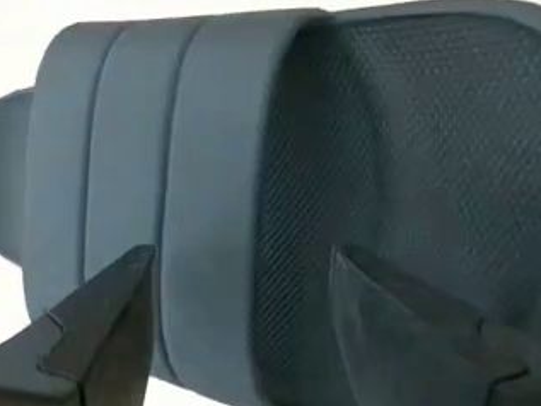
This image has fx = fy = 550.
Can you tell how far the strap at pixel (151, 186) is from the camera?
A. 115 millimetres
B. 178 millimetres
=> A
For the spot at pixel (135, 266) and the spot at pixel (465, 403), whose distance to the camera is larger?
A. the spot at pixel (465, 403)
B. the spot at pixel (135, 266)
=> B
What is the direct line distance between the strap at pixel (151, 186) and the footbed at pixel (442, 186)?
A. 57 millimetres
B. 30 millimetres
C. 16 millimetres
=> A
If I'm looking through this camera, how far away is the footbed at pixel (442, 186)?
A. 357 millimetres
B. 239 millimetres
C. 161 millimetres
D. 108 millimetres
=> D
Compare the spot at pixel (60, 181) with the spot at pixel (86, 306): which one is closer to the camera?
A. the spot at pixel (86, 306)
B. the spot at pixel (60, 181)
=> A
